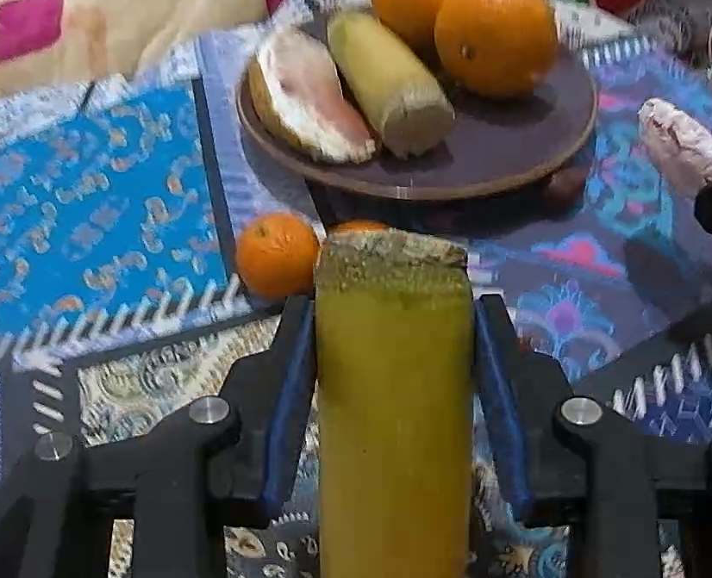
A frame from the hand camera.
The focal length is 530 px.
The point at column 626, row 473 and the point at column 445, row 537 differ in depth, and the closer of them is the point at column 626, row 473.
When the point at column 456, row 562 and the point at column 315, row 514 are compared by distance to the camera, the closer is the point at column 456, row 562.
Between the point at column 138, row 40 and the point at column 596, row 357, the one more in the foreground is the point at column 596, row 357.
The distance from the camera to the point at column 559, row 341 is 19.1 centimeters.
